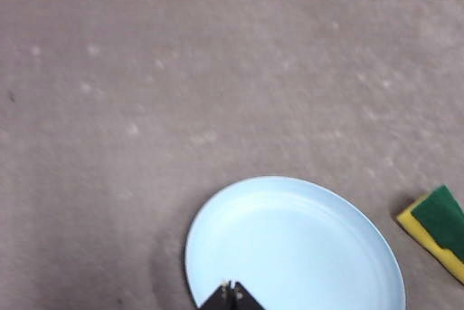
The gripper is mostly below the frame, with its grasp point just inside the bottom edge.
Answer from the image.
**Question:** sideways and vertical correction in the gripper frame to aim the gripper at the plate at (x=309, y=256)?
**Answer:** 7.6 centimetres right, 10.7 centimetres down

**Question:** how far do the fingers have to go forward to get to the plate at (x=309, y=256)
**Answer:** 24.2 centimetres

